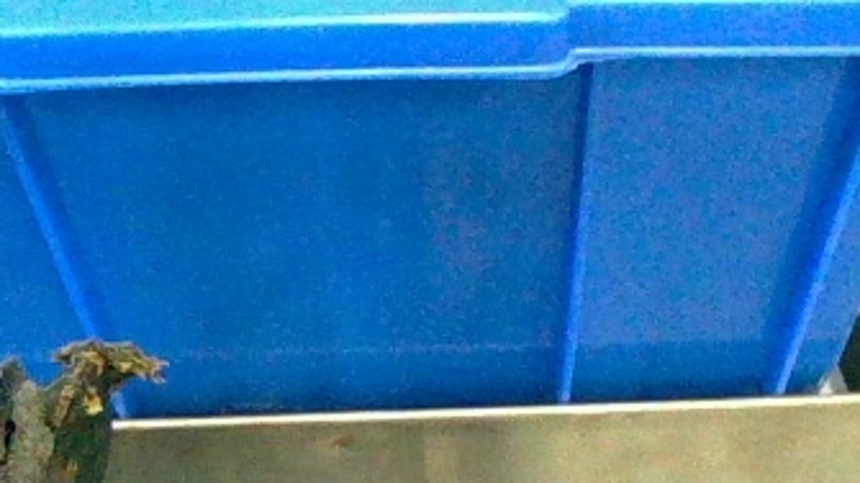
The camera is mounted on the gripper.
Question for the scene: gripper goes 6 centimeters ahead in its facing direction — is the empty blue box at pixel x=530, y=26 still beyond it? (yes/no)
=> yes
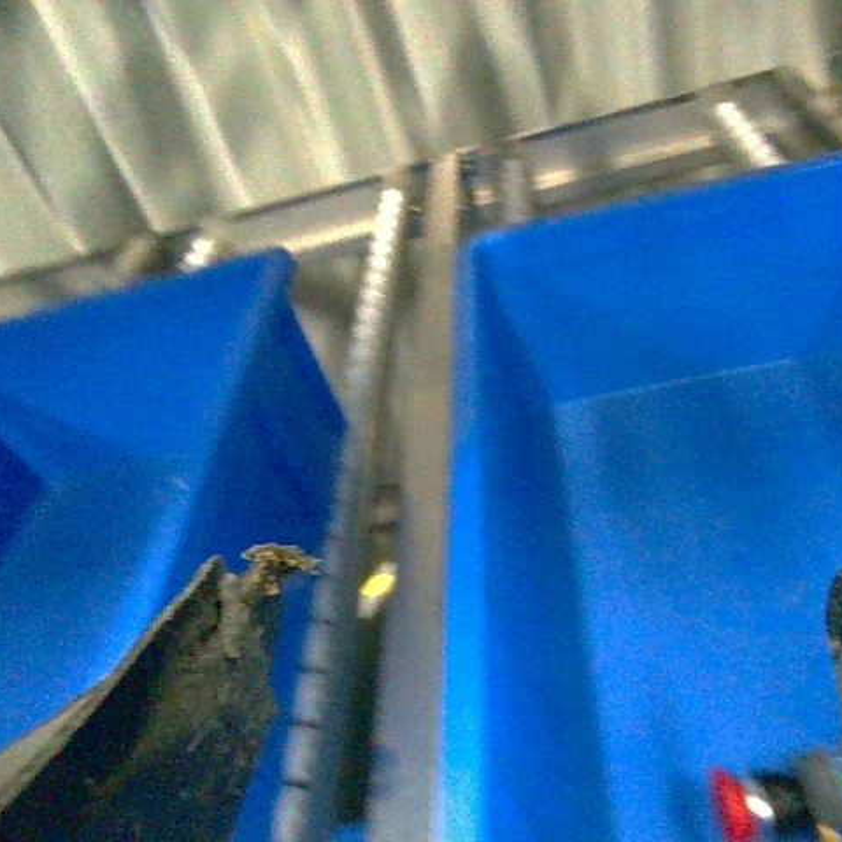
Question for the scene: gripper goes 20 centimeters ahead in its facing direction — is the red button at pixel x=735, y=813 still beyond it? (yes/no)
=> no
